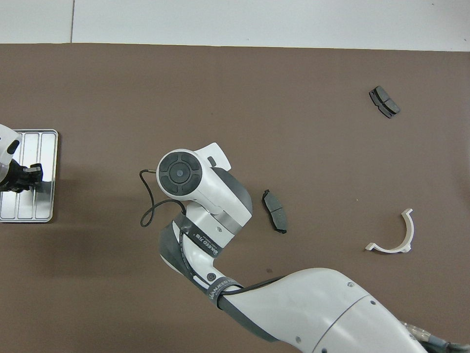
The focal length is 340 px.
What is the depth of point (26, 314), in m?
0.817
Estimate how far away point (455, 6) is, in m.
0.961
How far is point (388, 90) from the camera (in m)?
0.916
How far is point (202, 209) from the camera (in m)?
0.554
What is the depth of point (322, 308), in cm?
39.9
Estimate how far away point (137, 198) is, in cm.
87.2
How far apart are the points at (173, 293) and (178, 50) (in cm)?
64.8
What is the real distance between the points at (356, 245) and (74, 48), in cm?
92.0
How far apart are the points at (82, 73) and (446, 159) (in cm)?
100.8
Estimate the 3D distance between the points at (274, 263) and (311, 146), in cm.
32.0
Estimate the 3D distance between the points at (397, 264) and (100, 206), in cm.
77.6
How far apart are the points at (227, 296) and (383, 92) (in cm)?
73.4
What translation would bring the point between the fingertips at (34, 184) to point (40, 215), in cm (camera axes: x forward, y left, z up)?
-0.5, -2.0, -7.8
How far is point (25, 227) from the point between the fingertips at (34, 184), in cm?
11.1
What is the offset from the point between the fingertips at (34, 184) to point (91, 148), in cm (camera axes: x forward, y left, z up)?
3.2, -13.6, 9.4
